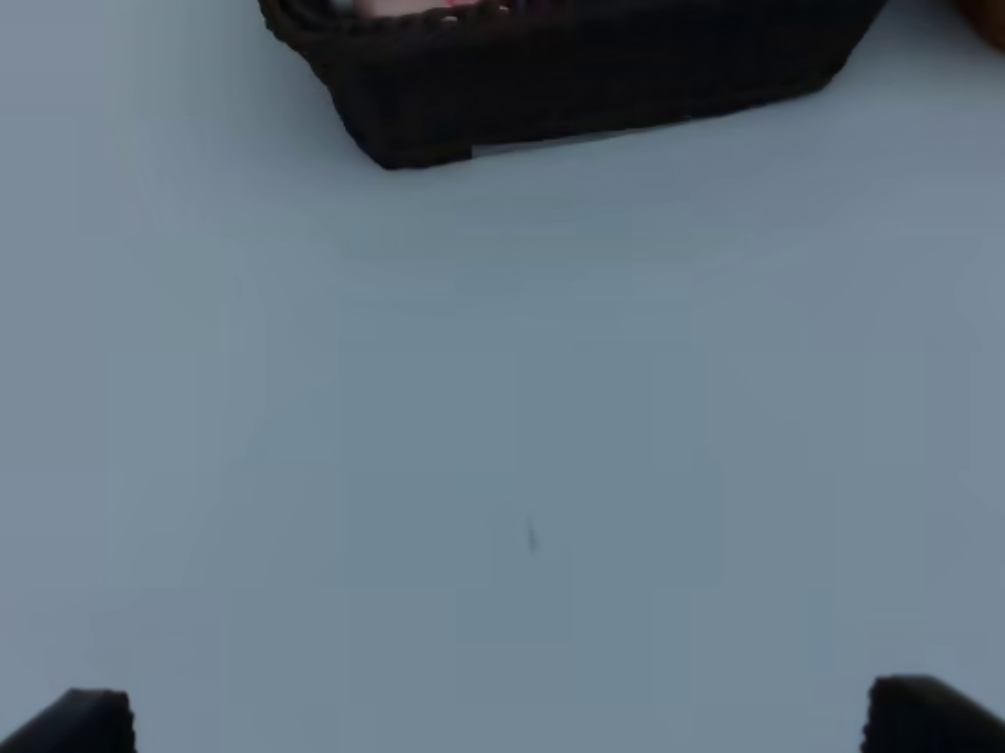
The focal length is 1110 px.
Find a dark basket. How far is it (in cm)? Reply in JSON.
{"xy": [605, 83], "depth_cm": 50.4}
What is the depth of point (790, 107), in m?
0.549
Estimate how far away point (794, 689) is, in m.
0.412
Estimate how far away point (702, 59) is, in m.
0.502
